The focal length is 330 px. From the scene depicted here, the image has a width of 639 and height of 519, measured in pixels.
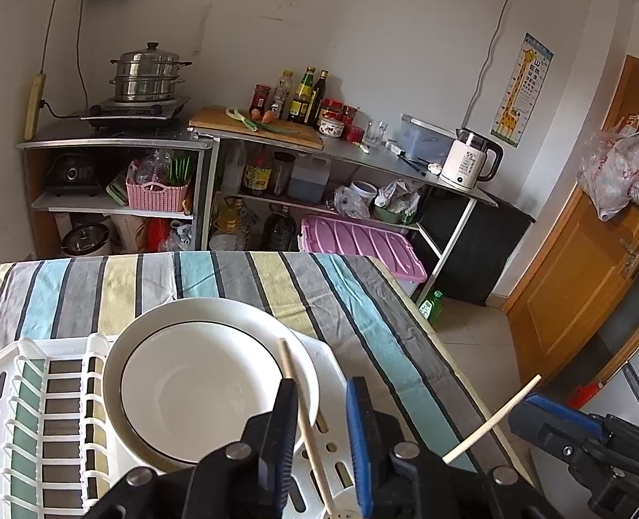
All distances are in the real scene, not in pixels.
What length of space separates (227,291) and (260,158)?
1.015 metres

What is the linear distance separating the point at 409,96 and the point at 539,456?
168.9cm

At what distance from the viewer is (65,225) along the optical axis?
3.537 ft

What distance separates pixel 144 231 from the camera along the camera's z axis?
1.287m

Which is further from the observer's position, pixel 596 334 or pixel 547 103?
pixel 547 103

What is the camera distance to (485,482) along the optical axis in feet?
0.194

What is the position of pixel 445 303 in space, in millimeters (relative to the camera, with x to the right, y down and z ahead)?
(749, 244, 1828)

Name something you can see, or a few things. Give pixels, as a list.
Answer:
- table stand metal kitchen shelves [272, 150]
- wooden door [607, 236]

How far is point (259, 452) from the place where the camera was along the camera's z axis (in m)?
0.074

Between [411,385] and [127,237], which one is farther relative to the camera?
[127,237]

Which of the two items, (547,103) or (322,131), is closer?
(322,131)

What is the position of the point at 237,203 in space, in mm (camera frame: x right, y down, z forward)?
(-364, -254, 1419)

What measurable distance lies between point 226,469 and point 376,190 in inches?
60.59

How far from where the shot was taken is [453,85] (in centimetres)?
135.2

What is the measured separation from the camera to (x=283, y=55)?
3.918ft

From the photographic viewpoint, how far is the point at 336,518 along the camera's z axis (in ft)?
0.492

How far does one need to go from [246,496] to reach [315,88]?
143.9cm

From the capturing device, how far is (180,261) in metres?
0.407
